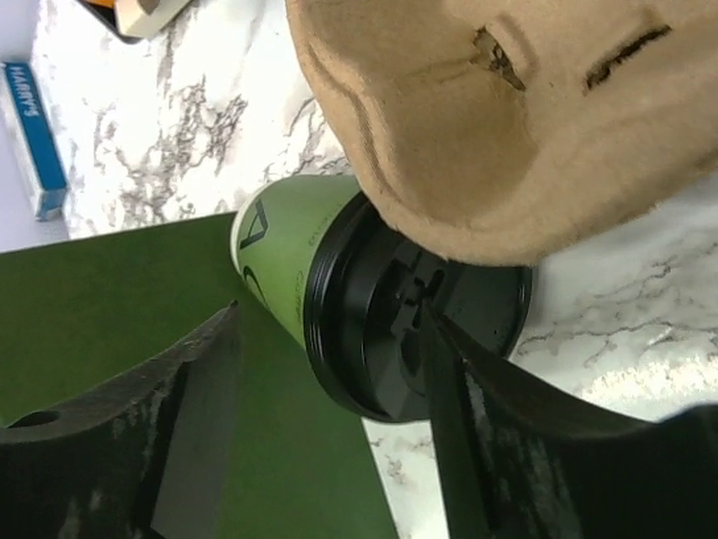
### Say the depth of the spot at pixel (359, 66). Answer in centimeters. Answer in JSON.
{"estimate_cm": 13}

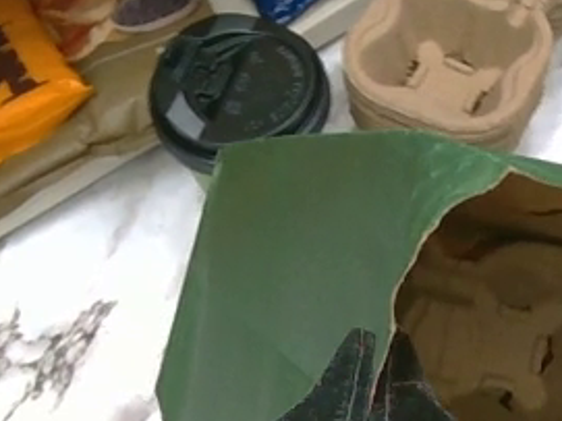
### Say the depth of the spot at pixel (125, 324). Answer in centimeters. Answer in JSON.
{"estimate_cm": 48}

